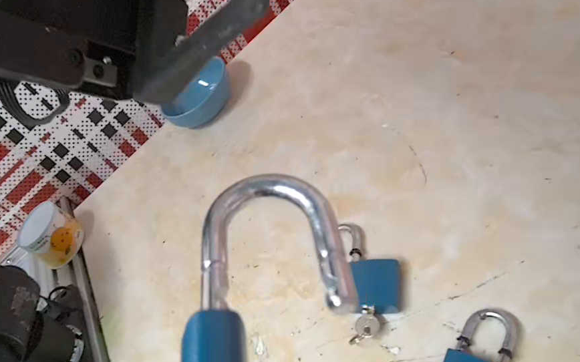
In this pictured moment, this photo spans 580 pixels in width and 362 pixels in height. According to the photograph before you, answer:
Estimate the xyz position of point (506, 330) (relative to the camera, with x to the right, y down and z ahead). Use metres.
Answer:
(0.144, 0.097, 0.342)

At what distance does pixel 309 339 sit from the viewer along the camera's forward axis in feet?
1.30

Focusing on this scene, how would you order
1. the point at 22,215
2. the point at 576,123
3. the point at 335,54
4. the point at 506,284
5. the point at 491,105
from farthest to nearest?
the point at 22,215, the point at 335,54, the point at 491,105, the point at 576,123, the point at 506,284

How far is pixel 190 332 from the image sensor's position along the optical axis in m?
0.09

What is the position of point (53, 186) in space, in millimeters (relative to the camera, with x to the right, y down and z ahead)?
(-409, 8, 716)

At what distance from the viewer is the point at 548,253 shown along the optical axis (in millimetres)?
361

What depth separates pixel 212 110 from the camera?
0.64 m

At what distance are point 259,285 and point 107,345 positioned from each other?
0.20 meters

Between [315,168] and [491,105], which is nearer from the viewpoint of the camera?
[491,105]

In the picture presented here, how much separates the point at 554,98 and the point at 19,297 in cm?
52.8

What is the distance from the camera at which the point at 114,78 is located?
0.639 feet

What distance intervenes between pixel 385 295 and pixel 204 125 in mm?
377

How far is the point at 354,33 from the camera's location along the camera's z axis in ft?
2.02

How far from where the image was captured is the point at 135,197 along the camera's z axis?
63.2 centimetres

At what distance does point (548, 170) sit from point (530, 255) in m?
0.07

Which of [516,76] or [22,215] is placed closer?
[516,76]

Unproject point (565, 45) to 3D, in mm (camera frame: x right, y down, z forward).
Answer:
(241, -114, 460)

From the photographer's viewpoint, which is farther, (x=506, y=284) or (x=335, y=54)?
(x=335, y=54)

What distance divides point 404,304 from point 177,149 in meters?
0.40

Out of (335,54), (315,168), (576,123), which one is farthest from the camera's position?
(335,54)

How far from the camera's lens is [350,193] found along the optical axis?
467mm

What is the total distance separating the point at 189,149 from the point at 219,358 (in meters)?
0.57

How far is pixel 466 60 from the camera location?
503 mm
